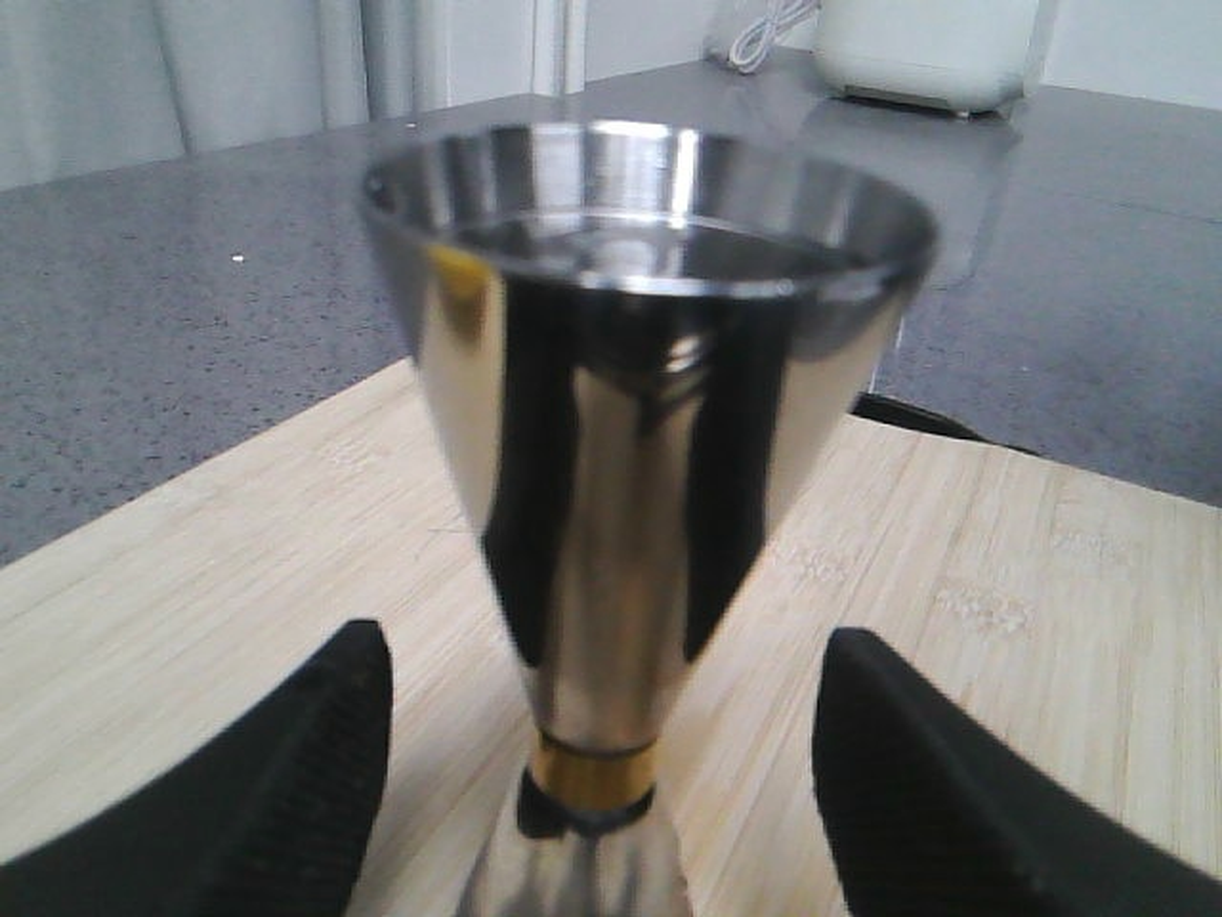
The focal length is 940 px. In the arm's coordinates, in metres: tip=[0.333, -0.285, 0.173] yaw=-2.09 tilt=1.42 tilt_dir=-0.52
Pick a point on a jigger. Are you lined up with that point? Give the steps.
Jigger: at (640, 423)
Spot straight below the gripper: (608, 687)
Error right in the image ≈ 0.000 m
Error up in the image ≈ -0.026 m (measured parallel to the ground, though from here the point appears above the landing spot)
Image right, in the arm's axes = (cos(yaw), sin(yaw)) = (cos(-2.09), sin(-2.09)) = (-0.496, -0.868)
Image up, in the arm's axes = (-sin(yaw), cos(yaw)) = (0.868, -0.496)
Move = error right × image right + error up × image up = 0.000 × (-0.496, -0.868) + (-0.026) × (0.868, -0.496) = (-0.023, 0.013) m
Goal = tip + move = (0.333, -0.285) + (-0.023, 0.013) = (0.310, -0.272) m
Distance to move = √((-0.023)² + 0.013²) = 0.026 m
Lined up (within 0.02 m)? 0.026 ≥ 0.02, so no
